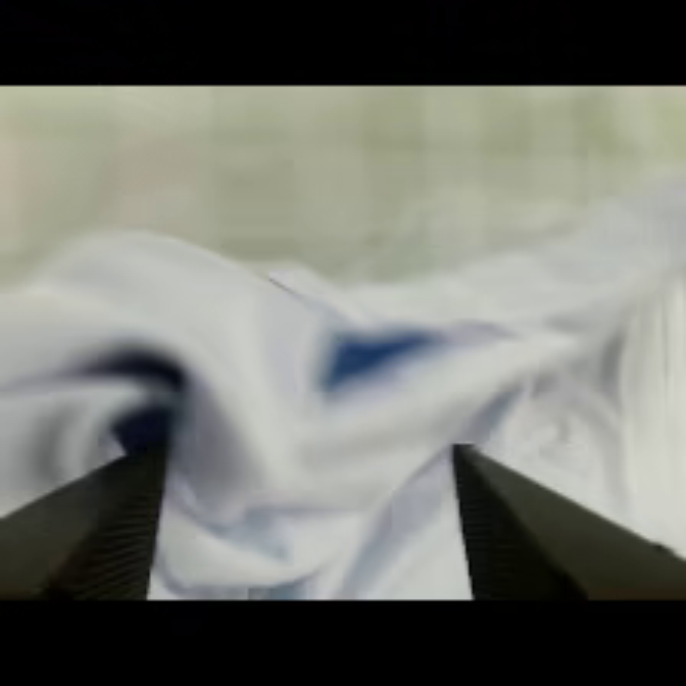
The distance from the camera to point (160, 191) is 11.5 inches.
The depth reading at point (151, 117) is 11.3 inches.
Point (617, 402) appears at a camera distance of 17.9 inches.
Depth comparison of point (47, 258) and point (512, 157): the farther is point (512, 157).
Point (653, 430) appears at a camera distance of 18.6 inches.
